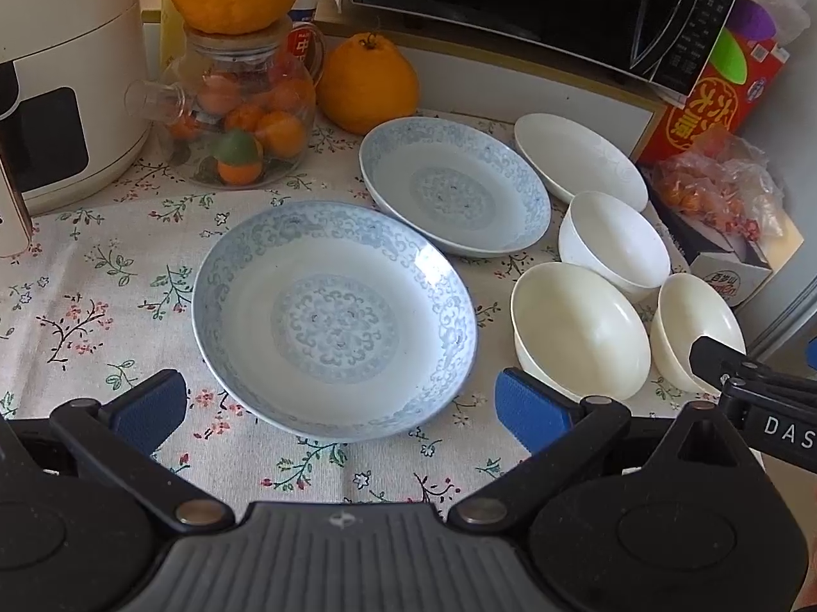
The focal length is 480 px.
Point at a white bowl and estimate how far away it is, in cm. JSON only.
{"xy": [580, 336], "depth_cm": 32.8}
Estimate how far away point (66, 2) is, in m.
0.231
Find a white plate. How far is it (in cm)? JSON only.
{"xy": [328, 316], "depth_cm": 31.2}
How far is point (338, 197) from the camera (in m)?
0.383
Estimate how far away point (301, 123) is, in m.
0.381
